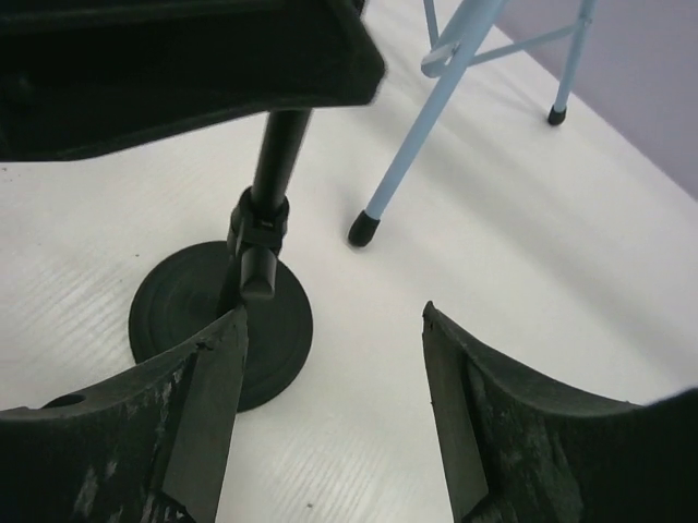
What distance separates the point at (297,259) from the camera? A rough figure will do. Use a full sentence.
The point at (297,259) lies at roughly 13 inches from the camera.

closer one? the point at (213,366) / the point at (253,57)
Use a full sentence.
In the depth comparison of the point at (213,366) and the point at (253,57), the closer one is the point at (253,57).

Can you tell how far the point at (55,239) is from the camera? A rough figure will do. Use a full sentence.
The range from the camera to the point at (55,239) is 11 inches.

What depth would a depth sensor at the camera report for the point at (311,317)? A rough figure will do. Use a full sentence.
From the viewpoint of this photo, the point at (311,317) is 12 inches away.

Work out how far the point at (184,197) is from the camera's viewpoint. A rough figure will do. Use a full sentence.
Relative to the camera, the point at (184,197) sits at a depth of 12 inches.

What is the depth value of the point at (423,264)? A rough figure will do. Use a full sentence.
In this image, the depth of the point at (423,264) is roughly 14 inches.

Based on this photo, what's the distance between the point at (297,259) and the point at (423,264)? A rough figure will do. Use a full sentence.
The vector from the point at (297,259) to the point at (423,264) has a length of 4 inches.

